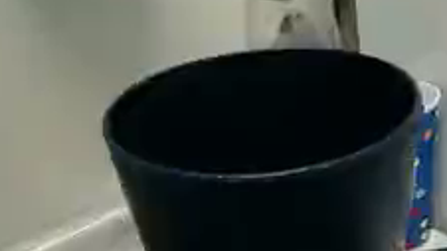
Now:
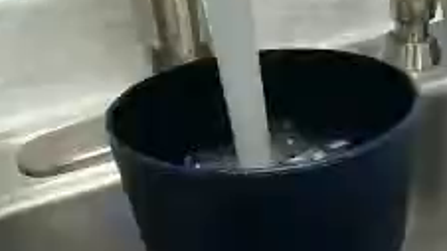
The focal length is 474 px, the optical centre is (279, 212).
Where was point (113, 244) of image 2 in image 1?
out of view
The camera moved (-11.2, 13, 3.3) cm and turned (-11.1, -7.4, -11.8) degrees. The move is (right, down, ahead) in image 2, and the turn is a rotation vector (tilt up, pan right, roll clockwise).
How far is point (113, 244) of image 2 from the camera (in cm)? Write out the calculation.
In image 1: out of view, so can't triangulate
Depth ≈ 34.5 cm
